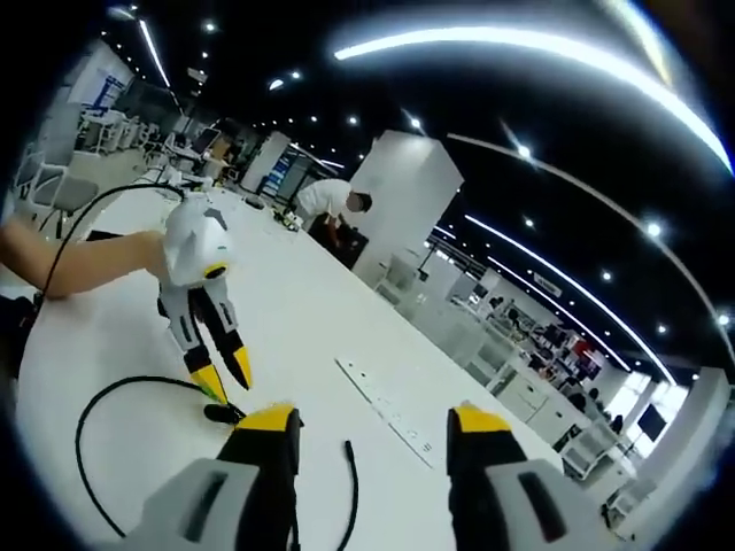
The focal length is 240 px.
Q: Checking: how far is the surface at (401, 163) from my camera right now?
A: 299 cm
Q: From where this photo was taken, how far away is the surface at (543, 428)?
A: 147 cm
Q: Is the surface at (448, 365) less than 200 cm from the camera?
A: Yes
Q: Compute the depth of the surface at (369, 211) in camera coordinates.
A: 314 cm
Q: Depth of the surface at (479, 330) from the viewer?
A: 98 cm
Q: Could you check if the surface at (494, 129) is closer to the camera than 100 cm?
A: No
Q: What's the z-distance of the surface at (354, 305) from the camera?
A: 87 cm
